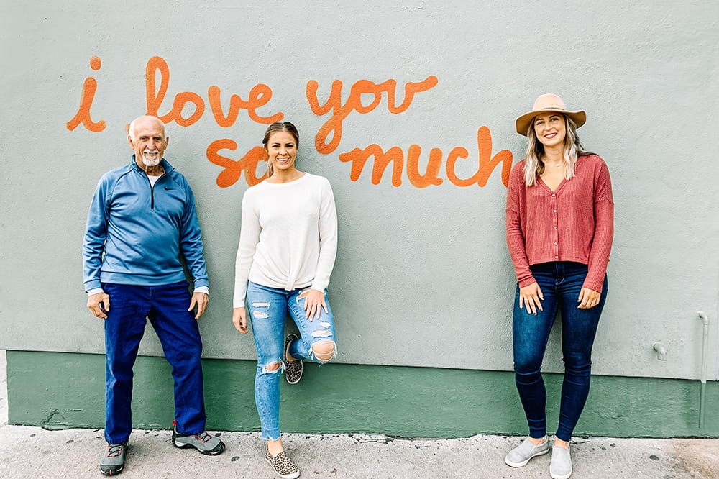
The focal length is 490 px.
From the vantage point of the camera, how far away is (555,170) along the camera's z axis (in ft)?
9.32

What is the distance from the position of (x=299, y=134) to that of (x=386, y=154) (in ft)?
1.90

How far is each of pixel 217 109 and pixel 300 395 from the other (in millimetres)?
1993

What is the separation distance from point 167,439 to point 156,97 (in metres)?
2.30

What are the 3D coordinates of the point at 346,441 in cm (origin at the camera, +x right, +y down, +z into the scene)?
(-9, 135, 325)

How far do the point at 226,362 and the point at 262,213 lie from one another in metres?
1.16

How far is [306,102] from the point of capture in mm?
3154

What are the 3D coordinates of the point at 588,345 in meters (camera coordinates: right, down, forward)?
(1.34, 0.62, 2.85)

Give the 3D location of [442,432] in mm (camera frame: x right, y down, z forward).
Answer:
(563, 1308, 3299)

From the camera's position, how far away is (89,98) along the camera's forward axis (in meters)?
3.25

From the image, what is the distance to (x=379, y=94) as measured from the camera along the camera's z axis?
10.2 ft

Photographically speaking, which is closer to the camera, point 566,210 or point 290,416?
point 566,210

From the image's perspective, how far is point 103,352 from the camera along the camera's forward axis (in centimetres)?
338

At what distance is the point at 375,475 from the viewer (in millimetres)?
2893

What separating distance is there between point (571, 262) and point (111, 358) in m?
2.80

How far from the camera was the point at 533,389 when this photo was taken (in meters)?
2.93

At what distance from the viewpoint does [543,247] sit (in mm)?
2805

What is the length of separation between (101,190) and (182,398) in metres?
1.41

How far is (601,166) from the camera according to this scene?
277 cm
